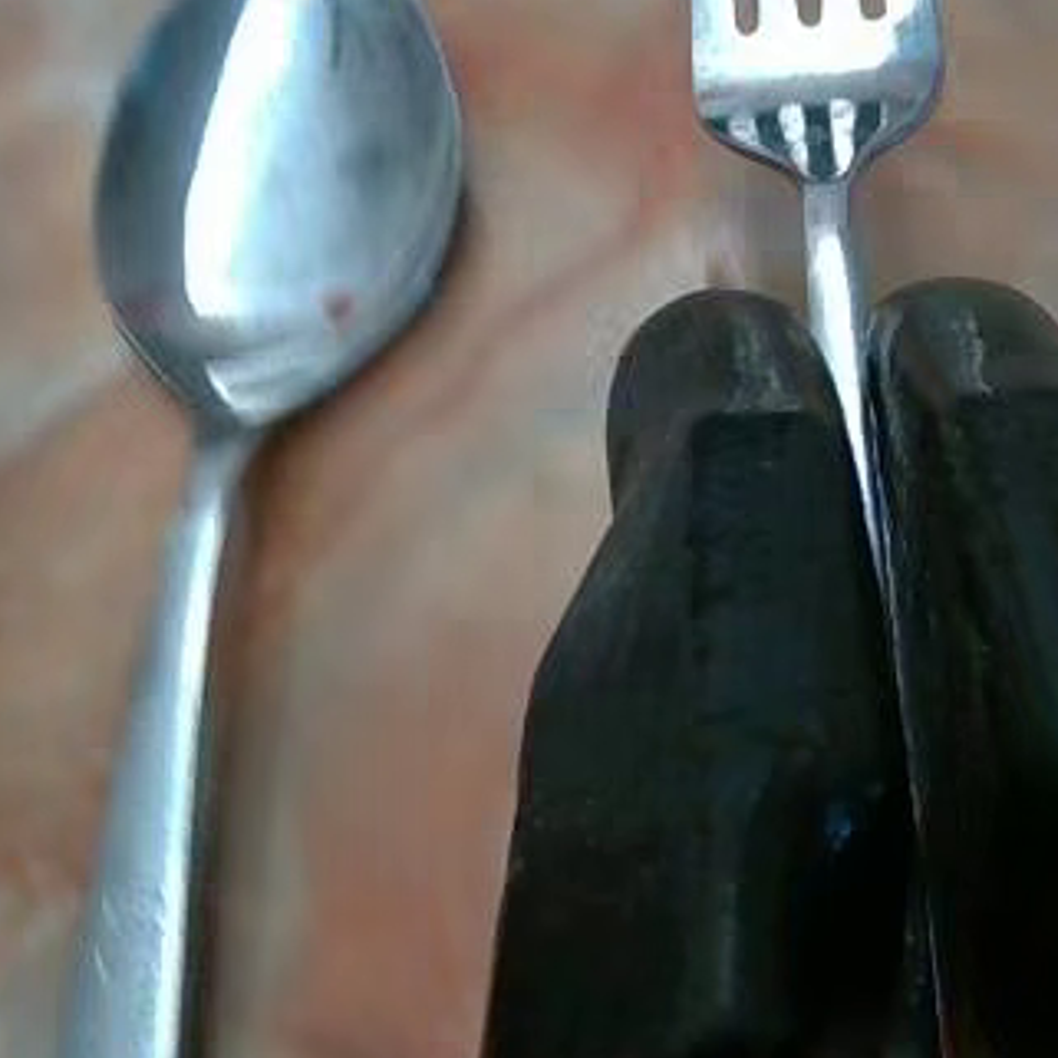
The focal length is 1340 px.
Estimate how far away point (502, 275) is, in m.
0.14
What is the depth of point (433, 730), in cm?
11.5
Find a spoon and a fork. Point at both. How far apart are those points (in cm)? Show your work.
Spoon: pixel (285, 140), depth: about 13.2 cm
Fork: pixel (805, 93), depth: about 13.0 cm
Gap in the image plane: about 5.1 cm
Depth gap = 13.2 - 13.0 = 0.2 cm
Straight-line distance = sqrt(gap in the image plane^2 + depth gap^2) = sqrt(5.1^2 + 0.2^2) = 5.1 cm
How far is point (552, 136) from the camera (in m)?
0.16
